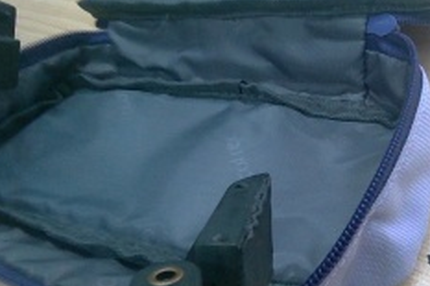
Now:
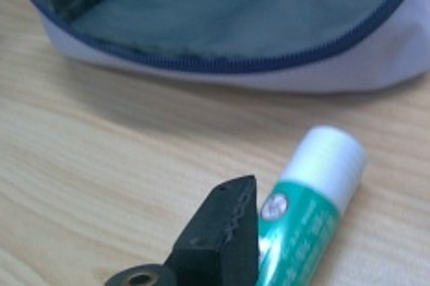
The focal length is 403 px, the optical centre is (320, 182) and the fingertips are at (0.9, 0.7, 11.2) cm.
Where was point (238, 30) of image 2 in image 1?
[175, 187]
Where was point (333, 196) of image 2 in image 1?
out of view
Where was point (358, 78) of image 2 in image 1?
out of view
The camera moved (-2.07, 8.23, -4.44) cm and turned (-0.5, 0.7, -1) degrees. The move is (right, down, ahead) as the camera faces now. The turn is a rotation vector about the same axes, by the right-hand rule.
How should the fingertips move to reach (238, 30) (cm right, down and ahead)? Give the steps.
In image 1: (175, 187)
Lens distortion: small
Without the rotation = (175, 187) rotated by (0.5, -0.7, 1) degrees = (169, 181)
Disparity in y = 181 - 30 = 151 px
Pixels from centre = 181 - 182 = -1 px
Depth = (focal length * move down - pixels from centre * move ahead) / disparity = (403 * 8.23 - (-1) * (-4.44)) / 151 = (3316.69 - 4.44) / 151 = 3312.25 / 151 = 21.9 cm
Right of the camera = (x - centre x) * depth / focal length = (238 - 320) * 21.9 / 403 = -4.5 cm
Down from the camera = (y - centre y) * depth / focal length = (30 - 182) * 21.9 / 403 = -8.3 cm
From the fingertips = (right, down, depth) - fingertips = (-4.5, -8.3, 21.9) - (0.9, 0.7, 11.2) = (-5.4, -9.0, 10.7) cm
Between the fingers? no
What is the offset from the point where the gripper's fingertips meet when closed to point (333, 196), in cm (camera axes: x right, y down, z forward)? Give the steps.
In image 1: out of view, so can't triangulate
Estimated depth ≈ 13.5 cm
Right of the camera = (x - centre x) * depth / focal length = (333 - 320) * 13.5 / 403 = 0.4 cm
Down from the camera = (y - centre y) * depth / focal length = (196 - 182) * 13.5 / 403 = 0.5 cm
From the fingertips = (right, down, depth) - fingertips = (0.4, 0.5, 13.5) - (0.9, 0.7, 11.2) = (-0.5, -0.2, 2.3) cm
Between the fingers? no
